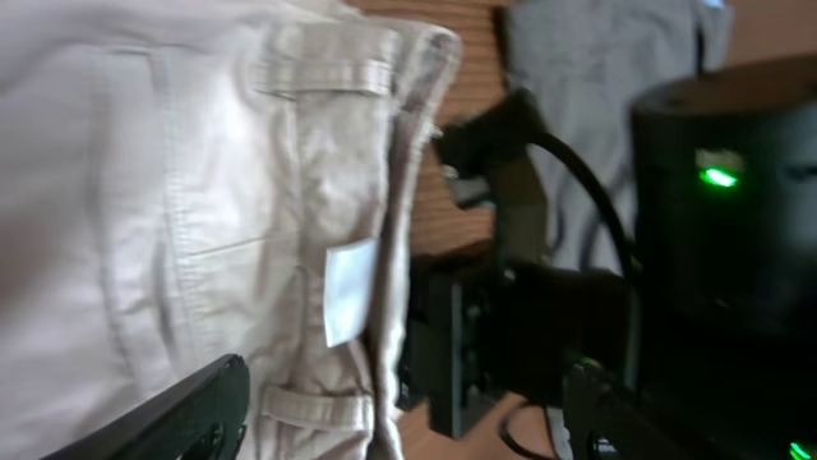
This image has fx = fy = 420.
Ignoring left-right and up-down, how far ahead of the fingers along the gripper's pointing direction is the small white label at (350, 293)? -> 93 mm
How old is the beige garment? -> Can't tell from the photo.
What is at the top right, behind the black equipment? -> It's a piece of dark grey cloth.
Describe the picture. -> A close-up shows light beige fabric clothing on a wooden surface, with black robotic equipment and a dark grey cloth to the right.
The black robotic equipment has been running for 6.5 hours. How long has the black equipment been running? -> It has been running for 6.5 hours.
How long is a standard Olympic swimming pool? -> An Olympic swimming pool is 50 metres long.
distance left right from fingers to the small white label at (350, 293)? -> Left 28 mm
